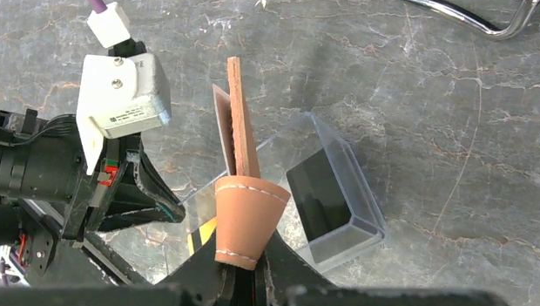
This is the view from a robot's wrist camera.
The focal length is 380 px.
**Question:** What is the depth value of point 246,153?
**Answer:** 109 millimetres

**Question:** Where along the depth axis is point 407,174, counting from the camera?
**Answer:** 298 millimetres

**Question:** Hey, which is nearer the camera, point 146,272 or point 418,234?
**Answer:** Point 418,234

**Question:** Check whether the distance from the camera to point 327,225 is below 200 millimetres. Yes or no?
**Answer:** No

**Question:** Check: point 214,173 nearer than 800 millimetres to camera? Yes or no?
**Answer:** Yes

